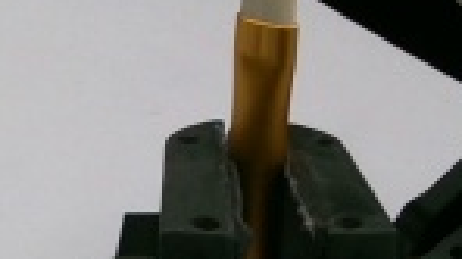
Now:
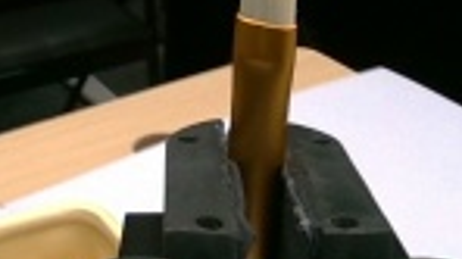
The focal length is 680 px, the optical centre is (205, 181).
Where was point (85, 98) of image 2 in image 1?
out of view
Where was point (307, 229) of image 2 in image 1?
on the gripper
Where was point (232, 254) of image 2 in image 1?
on the gripper
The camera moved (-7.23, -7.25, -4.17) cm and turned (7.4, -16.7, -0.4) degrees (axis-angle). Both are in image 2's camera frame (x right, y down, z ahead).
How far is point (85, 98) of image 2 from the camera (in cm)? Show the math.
In image 1: out of view, so can't triangulate
Estimated depth ≈ 167.2 cm
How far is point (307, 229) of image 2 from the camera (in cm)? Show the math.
In image 1: it moves with the camera, so can't triangulate
Estimated depth ≈ 8.4 cm
